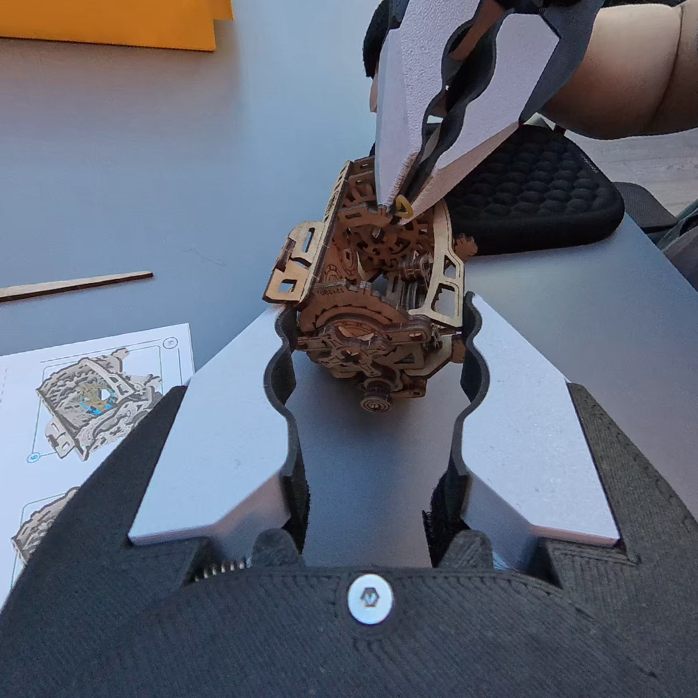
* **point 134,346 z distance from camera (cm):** 18.6
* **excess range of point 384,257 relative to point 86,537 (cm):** 9.7
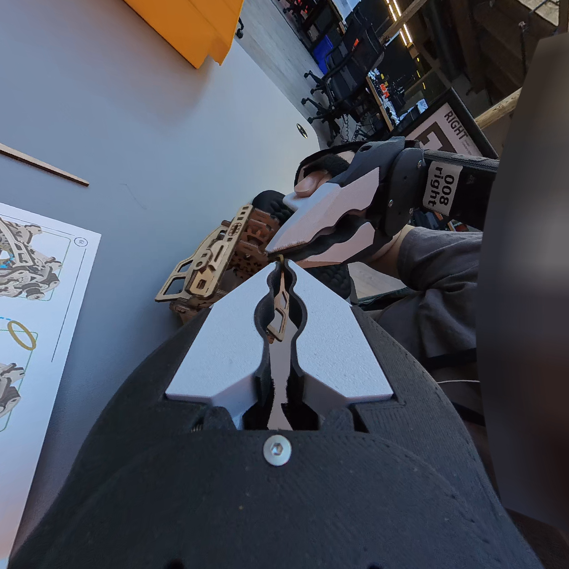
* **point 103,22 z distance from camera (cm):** 22.7
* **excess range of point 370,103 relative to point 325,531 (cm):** 319.0
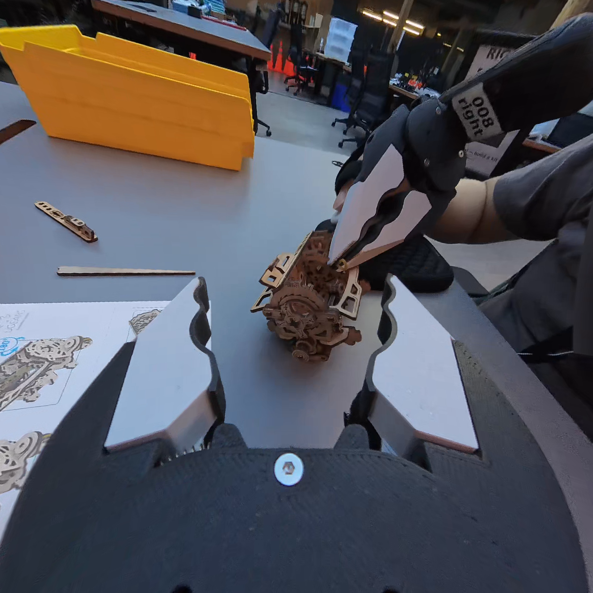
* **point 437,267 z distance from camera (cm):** 31.8
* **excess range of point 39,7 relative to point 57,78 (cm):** 222.3
